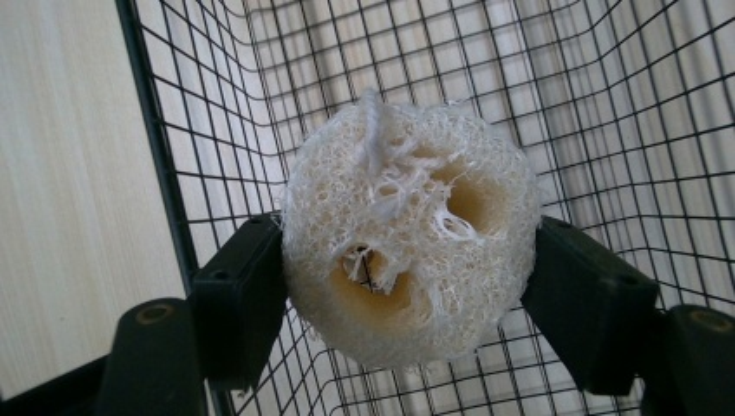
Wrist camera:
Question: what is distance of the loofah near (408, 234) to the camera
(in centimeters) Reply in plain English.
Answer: The distance from the camera to the loofah near (408, 234) is 7.1 centimeters.

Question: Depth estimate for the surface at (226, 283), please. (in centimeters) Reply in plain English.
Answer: The camera is separated from the surface at (226, 283) by 6.3 centimeters.

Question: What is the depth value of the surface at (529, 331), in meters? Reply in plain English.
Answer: The surface at (529, 331) sits 0.162 meters from the camera.

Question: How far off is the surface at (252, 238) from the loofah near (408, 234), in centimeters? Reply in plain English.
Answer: A straight line from the loofah near (408, 234) to the surface at (252, 238) would be 3.3 centimeters long.

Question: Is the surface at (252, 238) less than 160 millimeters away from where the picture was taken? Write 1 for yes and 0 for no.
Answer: 1

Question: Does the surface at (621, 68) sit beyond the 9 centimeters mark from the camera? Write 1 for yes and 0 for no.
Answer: 1

